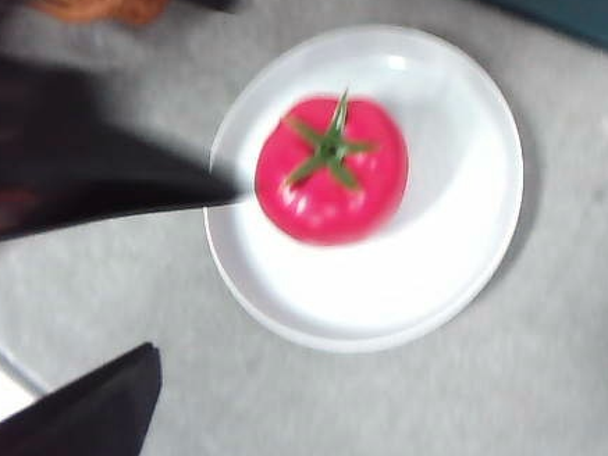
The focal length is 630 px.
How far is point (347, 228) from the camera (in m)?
0.318
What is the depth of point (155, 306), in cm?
38.0
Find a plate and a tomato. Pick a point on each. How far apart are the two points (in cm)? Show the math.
Plate: pixel (377, 292), depth ~ 34.6 cm
Tomato: pixel (331, 167), depth ~ 31.4 cm
Offset in the image plane ~ 7.1 cm
Depth offset = 34.6 - 31.4 = 3.2 cm
Straight-line distance = sqrt(offset in the image plane**2 + depth offset**2) = sqrt(7.1**2 + 3.2**2) = 7.8 cm
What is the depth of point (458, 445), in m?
0.319
